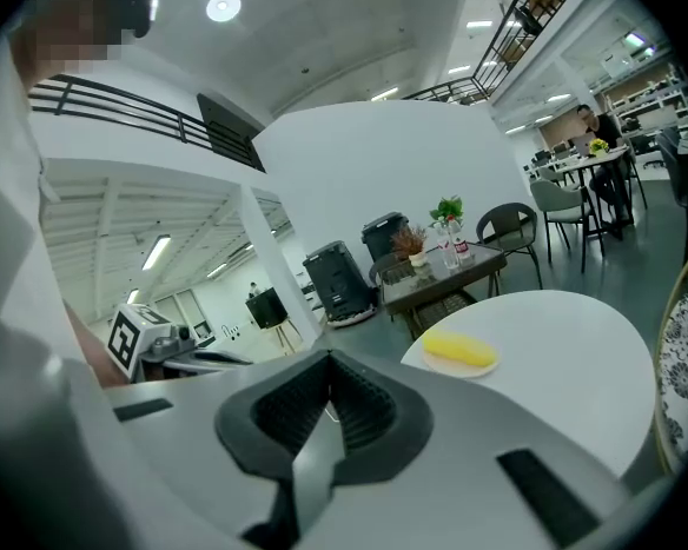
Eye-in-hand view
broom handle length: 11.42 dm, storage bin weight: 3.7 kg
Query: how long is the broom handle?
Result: 11.42 dm
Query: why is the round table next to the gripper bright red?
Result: it isn't red, the round table is white.
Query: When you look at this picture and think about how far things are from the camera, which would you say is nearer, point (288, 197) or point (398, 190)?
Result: Point (398, 190).
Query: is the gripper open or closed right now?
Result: closed on a blade-like object
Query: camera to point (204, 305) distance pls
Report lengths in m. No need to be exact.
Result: 6.0 m.
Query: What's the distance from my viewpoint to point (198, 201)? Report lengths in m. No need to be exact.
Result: 2.1 m.
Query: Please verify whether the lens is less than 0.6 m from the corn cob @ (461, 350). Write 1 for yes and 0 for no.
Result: 1
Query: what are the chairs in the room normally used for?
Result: sitting on
